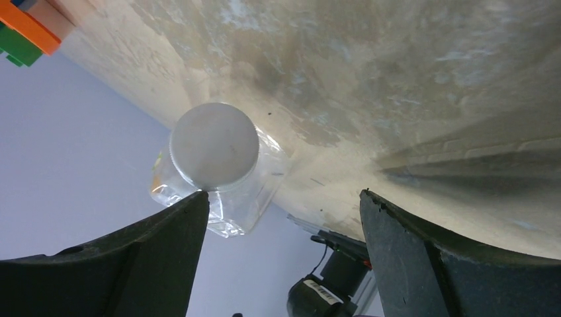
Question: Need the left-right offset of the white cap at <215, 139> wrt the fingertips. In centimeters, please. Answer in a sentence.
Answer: The side offset from the fingertips to the white cap at <215, 139> works out to 3 centimeters to the left.

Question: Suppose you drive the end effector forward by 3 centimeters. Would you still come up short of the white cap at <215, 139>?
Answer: no

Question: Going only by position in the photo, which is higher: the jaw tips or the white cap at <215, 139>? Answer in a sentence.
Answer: In the photo, the white cap at <215, 139> appears higher than the jaw tips.

